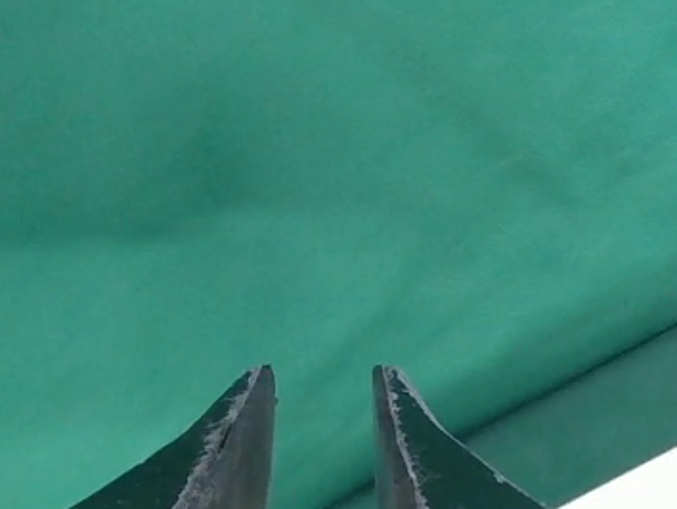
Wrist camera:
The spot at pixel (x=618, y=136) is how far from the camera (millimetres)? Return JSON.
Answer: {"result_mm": 193}
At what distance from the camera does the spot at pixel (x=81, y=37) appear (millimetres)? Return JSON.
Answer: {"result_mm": 154}
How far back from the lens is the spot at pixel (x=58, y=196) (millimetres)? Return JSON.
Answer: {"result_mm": 169}
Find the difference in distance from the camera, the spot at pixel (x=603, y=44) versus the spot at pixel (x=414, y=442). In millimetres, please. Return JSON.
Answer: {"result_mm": 78}
